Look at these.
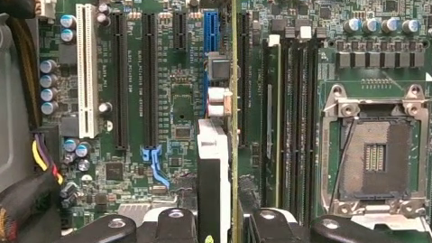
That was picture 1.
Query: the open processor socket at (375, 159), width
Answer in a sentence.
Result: The width of the open processor socket at (375, 159) is 77 millimetres.
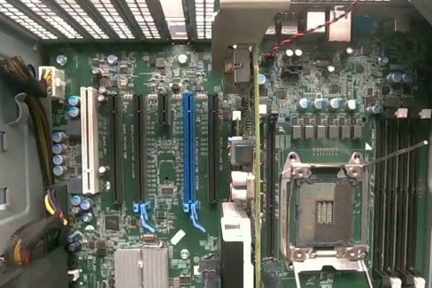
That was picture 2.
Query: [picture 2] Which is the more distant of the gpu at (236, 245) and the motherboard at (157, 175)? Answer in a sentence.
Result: For the gpu at (236, 245) versus the motherboard at (157, 175), the deeper object is the motherboard.
